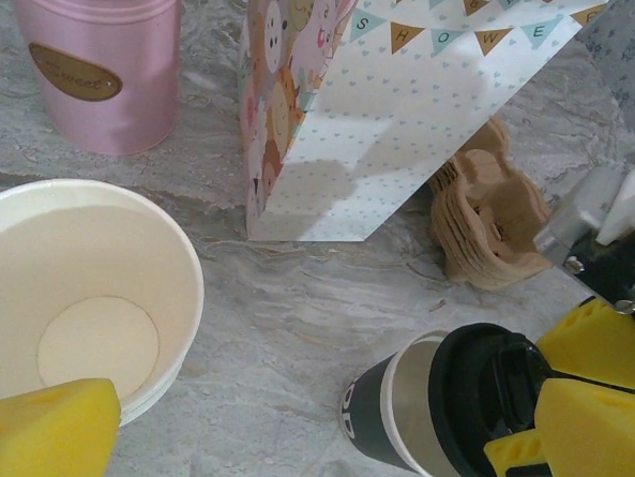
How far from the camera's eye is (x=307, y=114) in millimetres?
228

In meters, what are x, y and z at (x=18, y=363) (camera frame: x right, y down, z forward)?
(-0.142, 0.059, 0.197)

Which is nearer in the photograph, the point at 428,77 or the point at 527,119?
the point at 428,77

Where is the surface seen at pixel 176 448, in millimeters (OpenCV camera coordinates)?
(-96, 143, 283)

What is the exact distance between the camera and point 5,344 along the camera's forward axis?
0.610 feet

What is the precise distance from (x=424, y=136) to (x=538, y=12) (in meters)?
0.090

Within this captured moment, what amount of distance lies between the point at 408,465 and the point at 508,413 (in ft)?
0.210

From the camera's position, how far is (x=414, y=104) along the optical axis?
0.234 meters

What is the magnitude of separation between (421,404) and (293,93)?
187 mm

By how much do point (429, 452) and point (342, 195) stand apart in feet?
0.590

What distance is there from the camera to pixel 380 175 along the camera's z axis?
29.8 centimetres

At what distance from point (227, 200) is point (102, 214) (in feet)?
0.670

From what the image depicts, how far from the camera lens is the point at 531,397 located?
21.9 centimetres

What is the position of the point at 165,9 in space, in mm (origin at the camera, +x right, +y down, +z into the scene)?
(-96, -144, 265)

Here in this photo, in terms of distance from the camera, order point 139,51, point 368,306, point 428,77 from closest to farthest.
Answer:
1. point 428,77
2. point 139,51
3. point 368,306

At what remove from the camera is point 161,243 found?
0.582 ft

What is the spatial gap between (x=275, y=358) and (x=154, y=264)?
164mm

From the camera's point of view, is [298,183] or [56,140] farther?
[56,140]

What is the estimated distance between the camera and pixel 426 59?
0.206 meters

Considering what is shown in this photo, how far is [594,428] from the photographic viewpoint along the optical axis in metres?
0.073

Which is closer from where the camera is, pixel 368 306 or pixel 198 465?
pixel 198 465

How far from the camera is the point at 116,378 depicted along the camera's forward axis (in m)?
0.225

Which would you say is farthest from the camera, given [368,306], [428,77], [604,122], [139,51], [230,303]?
[604,122]
